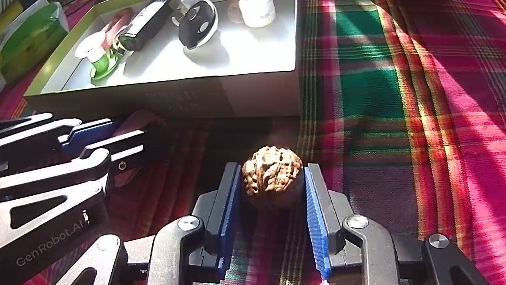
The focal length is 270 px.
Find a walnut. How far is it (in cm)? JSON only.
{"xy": [274, 181], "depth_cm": 10.6}
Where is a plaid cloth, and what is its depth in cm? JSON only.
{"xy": [453, 115], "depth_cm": 13.2}
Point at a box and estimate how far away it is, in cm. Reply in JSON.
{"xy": [245, 72], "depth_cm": 12.8}
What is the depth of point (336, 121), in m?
0.146
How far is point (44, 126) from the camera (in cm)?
11.7
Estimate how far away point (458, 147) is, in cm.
12.0
